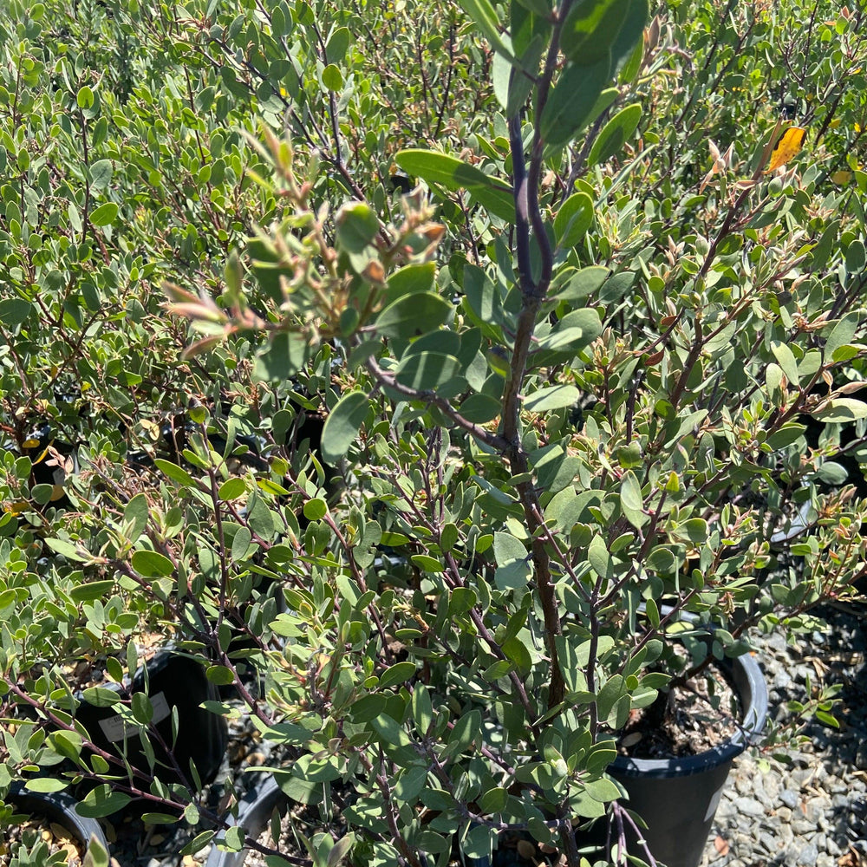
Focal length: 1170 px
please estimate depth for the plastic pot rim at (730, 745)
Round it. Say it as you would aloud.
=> One hundred sixty-two centimetres.
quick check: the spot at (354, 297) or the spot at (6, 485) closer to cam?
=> The spot at (354, 297).
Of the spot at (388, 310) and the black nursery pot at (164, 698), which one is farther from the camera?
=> The black nursery pot at (164, 698).
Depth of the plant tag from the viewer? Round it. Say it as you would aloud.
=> One hundred seventy-one centimetres.
